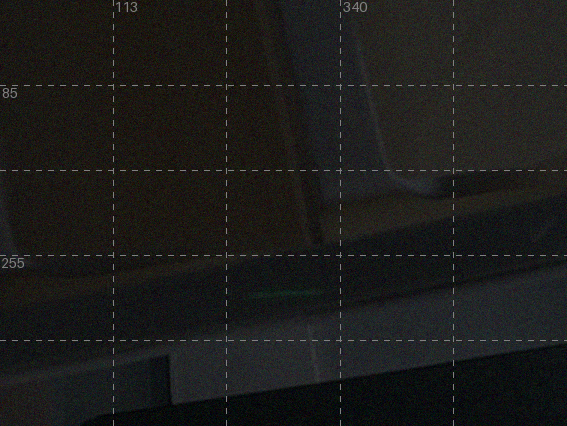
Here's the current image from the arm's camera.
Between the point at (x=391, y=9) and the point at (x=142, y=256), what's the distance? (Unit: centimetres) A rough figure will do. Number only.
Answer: 27
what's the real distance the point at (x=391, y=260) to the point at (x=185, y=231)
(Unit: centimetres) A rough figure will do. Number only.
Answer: 5
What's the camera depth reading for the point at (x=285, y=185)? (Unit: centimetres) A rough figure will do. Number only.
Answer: 16
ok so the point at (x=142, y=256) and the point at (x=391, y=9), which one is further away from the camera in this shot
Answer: point at (x=391, y=9)
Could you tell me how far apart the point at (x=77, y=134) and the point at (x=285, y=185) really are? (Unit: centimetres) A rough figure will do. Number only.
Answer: 4
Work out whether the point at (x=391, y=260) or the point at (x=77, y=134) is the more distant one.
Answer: point at (x=77, y=134)
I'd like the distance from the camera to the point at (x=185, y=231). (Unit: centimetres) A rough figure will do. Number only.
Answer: 17
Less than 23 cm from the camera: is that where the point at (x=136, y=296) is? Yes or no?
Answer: Yes
